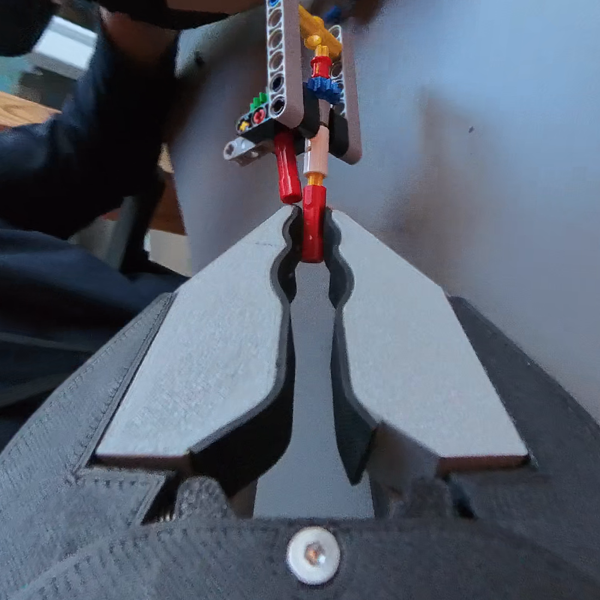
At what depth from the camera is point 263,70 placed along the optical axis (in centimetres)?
28.2

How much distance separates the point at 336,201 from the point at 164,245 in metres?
1.517

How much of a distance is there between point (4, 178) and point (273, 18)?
0.419 metres

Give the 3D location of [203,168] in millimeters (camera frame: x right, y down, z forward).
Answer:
(-78, -107, 347)

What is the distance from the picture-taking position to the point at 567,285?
114 mm

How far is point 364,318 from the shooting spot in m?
0.090

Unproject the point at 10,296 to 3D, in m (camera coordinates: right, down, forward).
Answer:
(-0.242, -0.006, 0.376)

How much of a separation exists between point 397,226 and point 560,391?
0.333ft

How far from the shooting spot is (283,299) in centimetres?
9.7

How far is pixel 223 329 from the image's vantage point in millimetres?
88

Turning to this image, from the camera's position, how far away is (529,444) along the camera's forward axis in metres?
0.068

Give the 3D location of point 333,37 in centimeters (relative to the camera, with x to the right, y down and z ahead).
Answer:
(1.2, -9.4, 14.7)

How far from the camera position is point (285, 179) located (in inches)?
5.40

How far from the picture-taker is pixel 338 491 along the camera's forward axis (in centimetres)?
18.0

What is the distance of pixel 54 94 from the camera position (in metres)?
4.195
